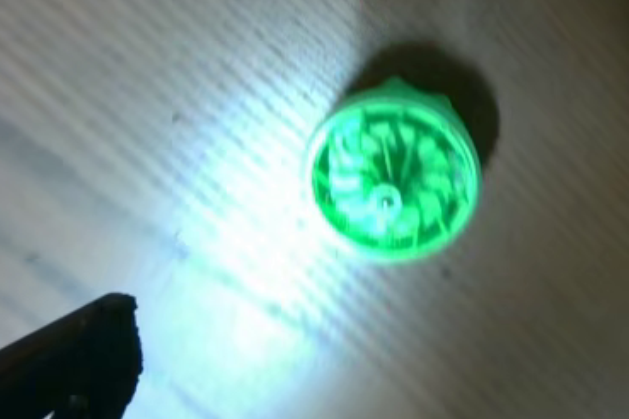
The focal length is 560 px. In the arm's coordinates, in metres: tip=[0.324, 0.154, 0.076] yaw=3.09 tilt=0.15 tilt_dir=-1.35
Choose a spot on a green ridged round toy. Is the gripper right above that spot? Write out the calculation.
Green ridged round toy: pixel (392, 154)
Going straight down, the gripper lands at: (400, 177)
Gap right in the image ≈ -0.002 m
Gap up in the image ≈ 0.007 m
Image right, in the arm's axes = (cos(yaw), sin(yaw)) = (cos(3.09), sin(3.09)) = (-0.999, 0.052)
Image up, in the arm's axes = (-sin(yaw), cos(yaw)) = (-0.052, -0.999)
Move = gap right × image right + gap up × image up = -0.002 × (-0.999, 0.052) + 0.007 × (-0.052, -0.999) = (0.002, -0.007) m
New position = tip + move = (0.324, 0.154) + (0.002, -0.007) = (0.326, 0.147) m
Length of the move = √(0.002² + (-0.007)²) = 0.007 m
Lined up (within 0.02 m)? 0.007 < 0.02, so yes
